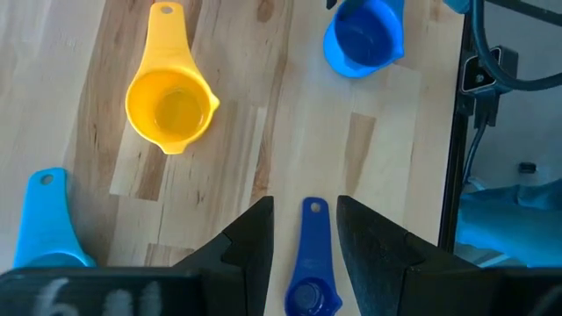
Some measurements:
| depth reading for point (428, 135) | 34.0 cm |
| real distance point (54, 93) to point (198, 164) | 14.7 cm |
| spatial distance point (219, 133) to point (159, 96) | 6.6 cm |
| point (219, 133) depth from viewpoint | 29.0 cm |
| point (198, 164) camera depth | 28.4 cm |
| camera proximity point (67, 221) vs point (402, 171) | Point (67, 221) |
